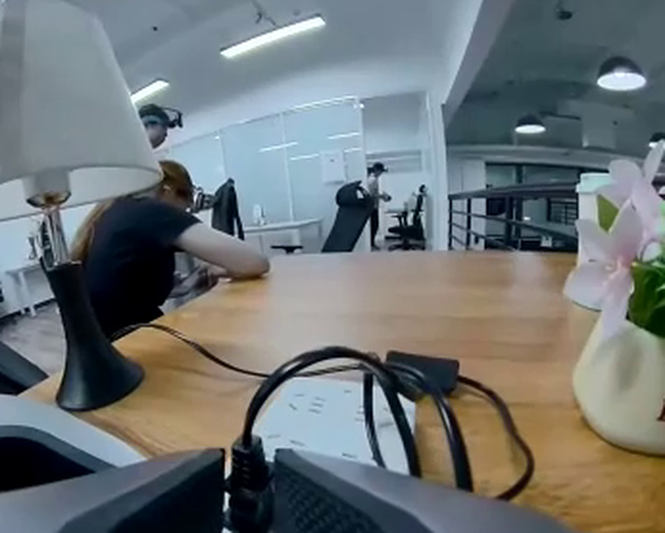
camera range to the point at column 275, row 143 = 4.0 m
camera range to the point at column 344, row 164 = 3.9 m
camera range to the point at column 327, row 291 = 0.5 m
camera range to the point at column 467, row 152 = 5.7 m
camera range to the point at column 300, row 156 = 4.0 m
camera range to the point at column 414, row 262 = 0.7 m
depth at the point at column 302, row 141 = 4.0 m
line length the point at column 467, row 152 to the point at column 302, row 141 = 3.5 m
